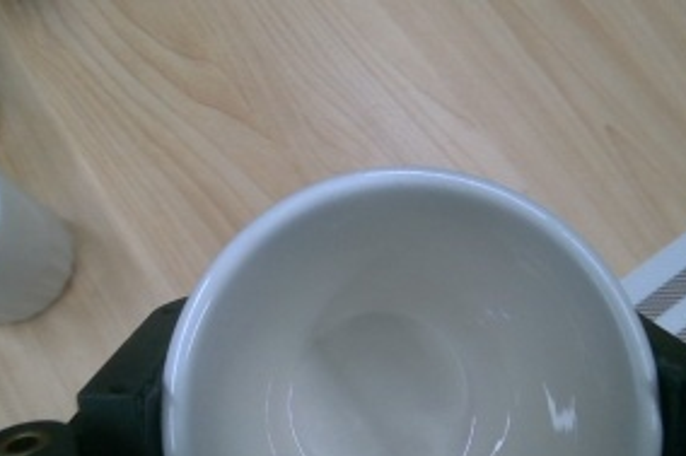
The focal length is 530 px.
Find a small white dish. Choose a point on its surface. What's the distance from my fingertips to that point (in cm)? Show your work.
Where the fingertips would meet: at (383, 319), depth ≈ 11.2 cm
Small white dish: at (411, 416), depth ≈ 9.8 cm
Forward = object depth − fingertip depth = 9.8 − 11.2 = -1.4 cm
Right of the fingertips ≈ 0.4 cm
Down from the fingertips ≈ 1.7 cm
Straight-line distance = √(forward² + right² + down²) = √((-1.4)² + 0.4² + 1.7²) = 2.2 cm
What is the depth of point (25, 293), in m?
0.224
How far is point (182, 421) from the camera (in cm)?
7.2
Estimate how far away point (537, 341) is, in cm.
8.6
